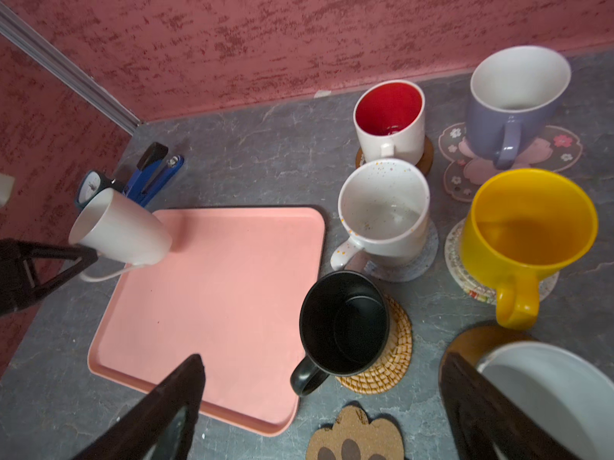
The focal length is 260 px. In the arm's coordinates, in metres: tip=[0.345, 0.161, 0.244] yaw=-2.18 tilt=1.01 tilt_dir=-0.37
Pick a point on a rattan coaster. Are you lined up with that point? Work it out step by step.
Rattan coaster: pixel (378, 379)
Where the gripper would land if lowered vertically: (390, 373)
Offset right in the image ≈ -0.013 m
Offset up in the image ≈ -0.006 m
Image right, in the arm's axes = (cos(yaw), sin(yaw)) = (cos(-2.18), sin(-2.18)) = (-0.572, -0.820)
Image up, in the arm's axes = (-sin(yaw), cos(yaw)) = (0.820, -0.572)
Move = offset right * image right + offset up * image up = -0.013 * (-0.572, -0.820) + (-0.006) * (0.820, -0.572) = (0.003, 0.014) m
Target = tip + move = (0.345, 0.161) + (0.003, 0.014) = (0.348, 0.175) m
Distance to move = sqrt(0.003^2 + 0.014^2) = 0.014 m
Lined up (within 0.02 m)? 0.014 < 0.02, so yes
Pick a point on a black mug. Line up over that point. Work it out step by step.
Black mug: pixel (347, 324)
Where the gripper would land if lowered vertically: (390, 373)
Offset right in the image ≈ -0.041 m
Offset up in the image ≈ 0.047 m
Image right, in the arm's axes = (cos(yaw), sin(yaw)) = (cos(-2.18), sin(-2.18)) = (-0.572, -0.820)
Image up, in the arm's axes = (-sin(yaw), cos(yaw)) = (0.820, -0.572)
Move = offset right * image right + offset up * image up = -0.041 * (-0.572, -0.820) + 0.047 * (0.820, -0.572) = (0.062, 0.007) m
Target = tip + move = (0.345, 0.161) + (0.062, 0.007) = (0.407, 0.168) m
Distance to move = sqrt(0.062^2 + 0.007^2) = 0.062 m
Lined up before the move (within 0.02 m)? 0.062 >= 0.02, so no
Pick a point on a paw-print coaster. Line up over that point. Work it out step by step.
Paw-print coaster: pixel (555, 150)
Where the gripper would land if lowered vertically: (390, 373)
Offset right in the image ≈ 0.226 m
Offset up in the image ≈ 0.220 m
Image right, in the arm's axes = (cos(yaw), sin(yaw)) = (cos(-2.18), sin(-2.18)) = (-0.572, -0.820)
Image up, in the arm's axes = (-sin(yaw), cos(yaw)) = (0.820, -0.572)
Move = offset right * image right + offset up * image up = 0.226 * (-0.572, -0.820) + 0.220 * (0.820, -0.572) = (0.051, -0.311) m
Target = tip + move = (0.345, 0.161) + (0.051, -0.311) = (0.396, -0.150) m
Distance to move = sqrt(0.051^2 + (-0.311)^2) = 0.315 m
Lined up before the move (within 0.02 m)? 0.315 >= 0.02, so no
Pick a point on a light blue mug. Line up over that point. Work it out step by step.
Light blue mug: pixel (519, 83)
Where the gripper would land if lowered vertically: (390, 373)
Offset right in the image ≈ 0.193 m
Offset up in the image ≈ 0.277 m
Image right, in the arm's axes = (cos(yaw), sin(yaw)) = (cos(-2.18), sin(-2.18)) = (-0.572, -0.820)
Image up, in the arm's axes = (-sin(yaw), cos(yaw)) = (0.820, -0.572)
Move = offset right * image right + offset up * image up = 0.193 * (-0.572, -0.820) + 0.277 * (0.820, -0.572) = (0.117, -0.317) m
Target = tip + move = (0.345, 0.161) + (0.117, -0.317) = (0.462, -0.156) m
Distance to move = sqrt(0.117^2 + (-0.317)^2) = 0.338 m
Lined up before the move (within 0.02 m)? 0.338 >= 0.02, so no
